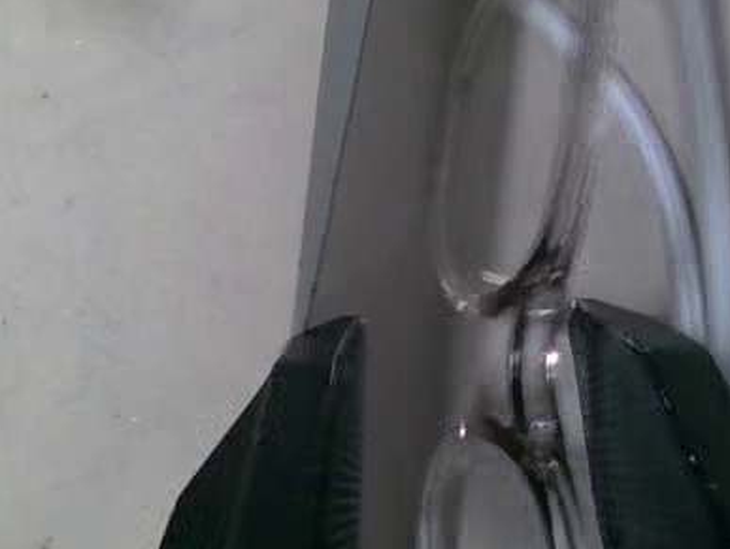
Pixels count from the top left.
Question: Which is closer: the spot at pixel (723, 382), the spot at pixel (14, 314)?
Answer: the spot at pixel (723, 382)

Question: Pick the farther one: the spot at pixel (40, 383) or the spot at pixel (476, 395).
Answer: the spot at pixel (40, 383)

Question: From this vantage point, how far off is the spot at pixel (38, 451)? (in millimetres)
Answer: approximately 138 mm

Question: How far does the camera sit from the spot at pixel (461, 408)? (in millimetres)
Answer: approximately 113 mm

Question: What is the distance between the camera and the spot at pixel (244, 419)? (in millimetres)
Answer: approximately 75 mm

Question: How far is the spot at pixel (38, 451) from the spot at pixel (723, 382)? (in millimetres)
Answer: approximately 118 mm

Question: Please compute the straight-line distance between the spot at pixel (476, 395) and the spot at pixel (14, 314). (in millimetres)
Answer: approximately 90 mm

